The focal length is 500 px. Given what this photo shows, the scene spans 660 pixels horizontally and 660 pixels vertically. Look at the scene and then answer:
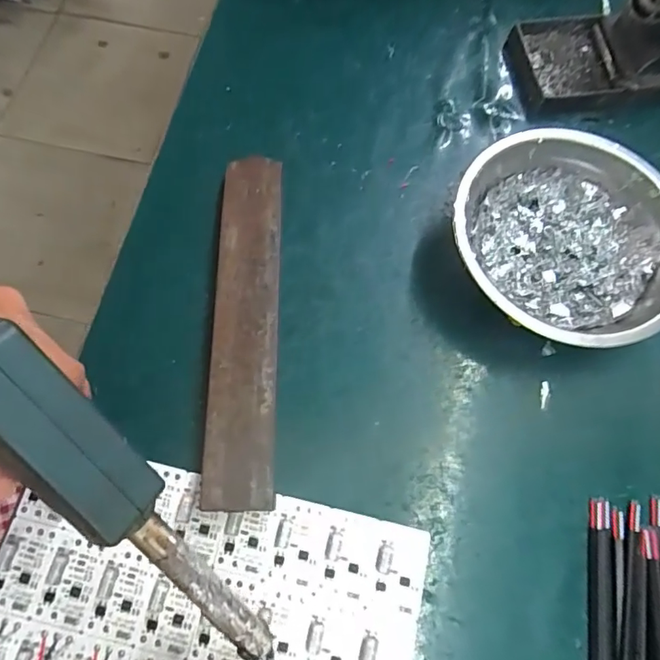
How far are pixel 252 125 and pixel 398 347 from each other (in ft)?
0.58

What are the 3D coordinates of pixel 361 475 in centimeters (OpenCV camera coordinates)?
(1.6, 7.6, 26.5)

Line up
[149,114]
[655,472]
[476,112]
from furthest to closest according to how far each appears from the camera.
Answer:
1. [149,114]
2. [476,112]
3. [655,472]

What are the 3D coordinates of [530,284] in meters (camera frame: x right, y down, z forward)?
(0.116, -0.027, 0.291)

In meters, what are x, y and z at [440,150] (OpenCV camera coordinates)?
(0.072, -0.117, 0.323)

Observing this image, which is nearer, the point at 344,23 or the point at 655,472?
the point at 655,472

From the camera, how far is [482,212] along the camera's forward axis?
0.956 feet

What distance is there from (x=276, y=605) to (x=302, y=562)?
2.2 centimetres

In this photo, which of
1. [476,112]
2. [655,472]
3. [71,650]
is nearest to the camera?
[71,650]

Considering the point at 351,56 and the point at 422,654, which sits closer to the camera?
the point at 422,654

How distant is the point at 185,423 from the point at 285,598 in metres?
0.10

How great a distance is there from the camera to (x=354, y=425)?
0.27 m

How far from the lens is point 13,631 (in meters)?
0.24

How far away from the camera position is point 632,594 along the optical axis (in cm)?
25.2

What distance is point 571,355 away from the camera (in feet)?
0.95

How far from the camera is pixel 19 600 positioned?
242 millimetres

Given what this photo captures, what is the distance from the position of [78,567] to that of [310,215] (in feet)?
0.74

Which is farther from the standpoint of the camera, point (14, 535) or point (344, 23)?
point (344, 23)

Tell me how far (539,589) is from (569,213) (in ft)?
0.69

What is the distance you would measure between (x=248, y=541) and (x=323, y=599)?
45mm

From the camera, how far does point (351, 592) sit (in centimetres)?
24.9

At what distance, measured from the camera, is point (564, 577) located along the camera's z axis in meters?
0.26

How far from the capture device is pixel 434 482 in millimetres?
266
